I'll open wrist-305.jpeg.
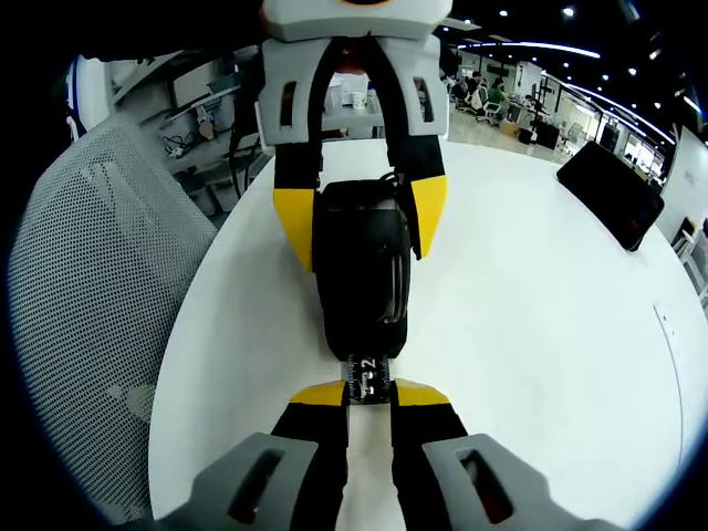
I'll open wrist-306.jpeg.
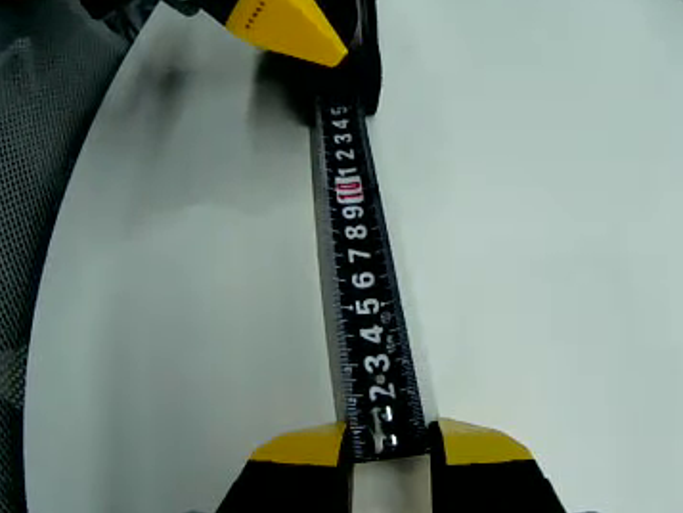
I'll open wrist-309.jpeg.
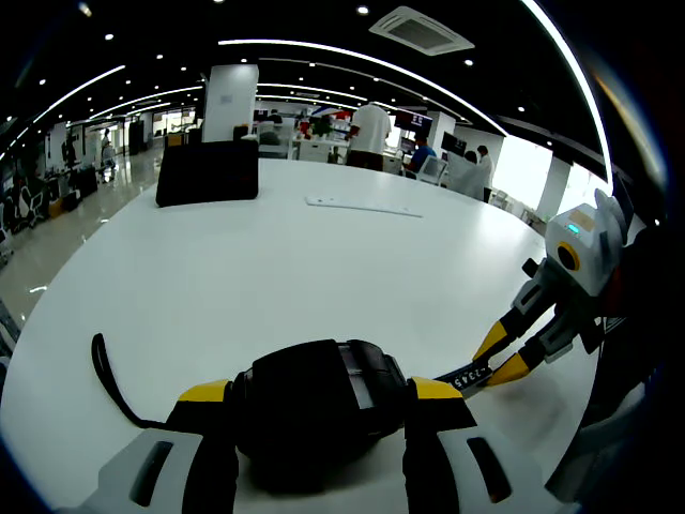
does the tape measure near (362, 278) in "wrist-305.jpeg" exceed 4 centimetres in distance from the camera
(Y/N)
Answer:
Y
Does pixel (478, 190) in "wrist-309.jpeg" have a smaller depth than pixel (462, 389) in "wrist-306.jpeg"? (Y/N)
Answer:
N
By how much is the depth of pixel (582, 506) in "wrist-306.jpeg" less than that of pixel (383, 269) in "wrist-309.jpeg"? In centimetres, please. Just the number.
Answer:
19.7
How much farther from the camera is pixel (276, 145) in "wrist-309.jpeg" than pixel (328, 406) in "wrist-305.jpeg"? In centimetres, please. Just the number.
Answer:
246.8
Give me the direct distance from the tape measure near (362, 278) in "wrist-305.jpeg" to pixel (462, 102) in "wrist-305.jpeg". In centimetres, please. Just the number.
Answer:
543.4
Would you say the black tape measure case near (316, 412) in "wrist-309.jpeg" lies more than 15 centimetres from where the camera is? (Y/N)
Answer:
N
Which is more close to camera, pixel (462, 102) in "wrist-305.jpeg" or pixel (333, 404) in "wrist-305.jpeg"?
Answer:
pixel (333, 404) in "wrist-305.jpeg"
